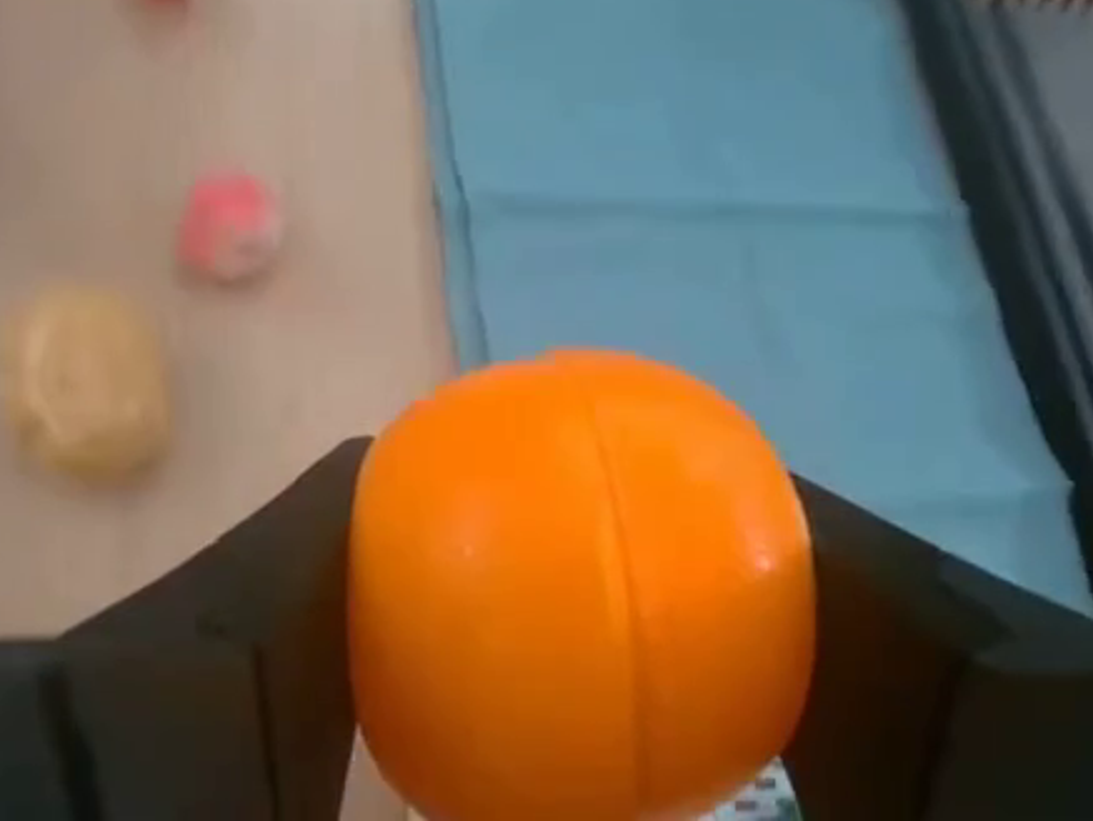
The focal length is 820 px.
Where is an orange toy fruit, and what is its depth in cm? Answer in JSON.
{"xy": [584, 571], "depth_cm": 7.4}
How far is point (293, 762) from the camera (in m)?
0.072
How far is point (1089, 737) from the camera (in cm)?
4.7
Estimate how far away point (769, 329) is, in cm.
30.4
